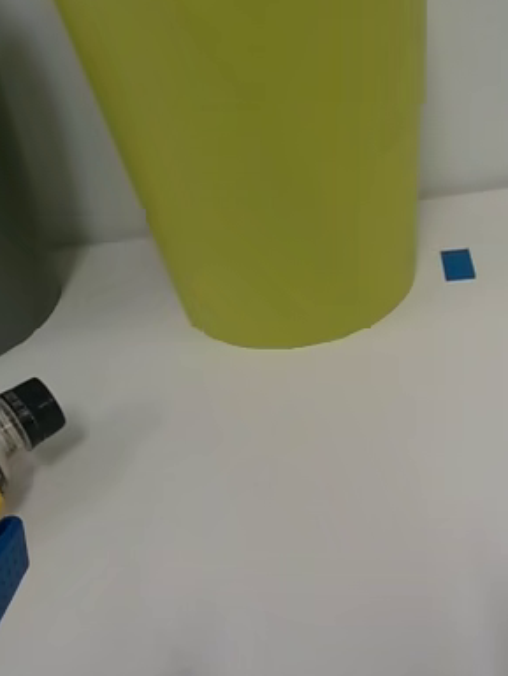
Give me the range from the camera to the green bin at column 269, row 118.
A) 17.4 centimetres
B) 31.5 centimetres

B)

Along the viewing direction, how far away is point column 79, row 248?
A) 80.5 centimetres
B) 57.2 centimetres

B)

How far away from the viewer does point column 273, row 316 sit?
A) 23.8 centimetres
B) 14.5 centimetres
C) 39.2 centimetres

C)

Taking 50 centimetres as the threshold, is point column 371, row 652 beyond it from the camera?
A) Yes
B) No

B)

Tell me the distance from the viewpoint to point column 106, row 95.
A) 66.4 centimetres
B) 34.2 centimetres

B)

